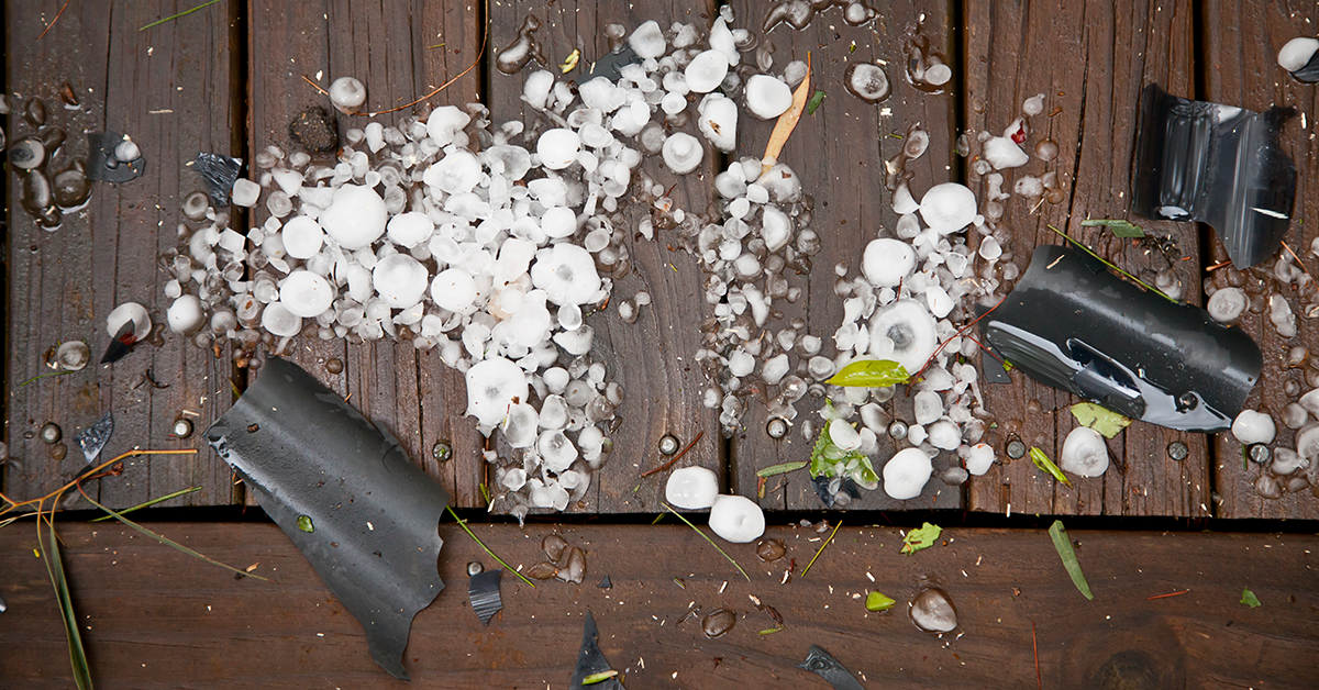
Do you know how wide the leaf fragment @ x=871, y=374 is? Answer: 0.6in
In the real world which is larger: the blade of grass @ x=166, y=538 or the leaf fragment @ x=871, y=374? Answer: the blade of grass
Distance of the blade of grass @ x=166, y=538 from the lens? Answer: 19.1in
